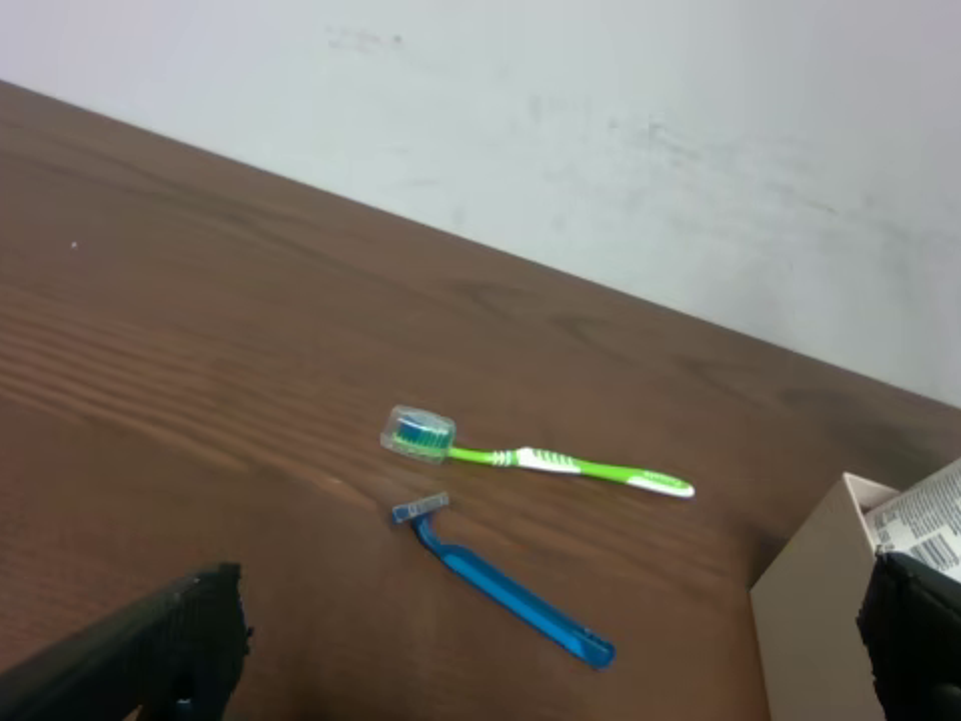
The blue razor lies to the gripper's right.
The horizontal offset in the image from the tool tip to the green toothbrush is 6.4 cm to the left.
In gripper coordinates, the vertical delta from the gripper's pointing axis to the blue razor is 15.7 cm down.
